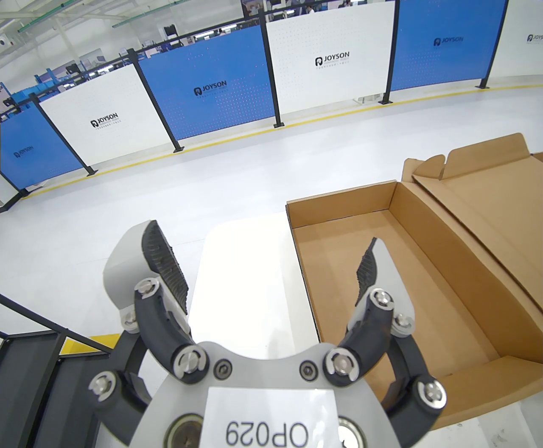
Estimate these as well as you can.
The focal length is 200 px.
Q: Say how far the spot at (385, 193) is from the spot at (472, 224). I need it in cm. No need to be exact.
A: Straight line: 14 cm.
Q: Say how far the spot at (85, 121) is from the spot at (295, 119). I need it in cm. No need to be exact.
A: Straight line: 259 cm.
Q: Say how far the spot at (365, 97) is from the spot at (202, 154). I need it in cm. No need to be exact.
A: Straight line: 221 cm.
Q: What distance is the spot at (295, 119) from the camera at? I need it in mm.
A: Depth: 2622 mm.
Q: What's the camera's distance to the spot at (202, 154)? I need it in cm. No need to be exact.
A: Roughly 245 cm from the viewpoint.
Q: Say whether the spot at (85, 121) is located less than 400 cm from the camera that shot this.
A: yes
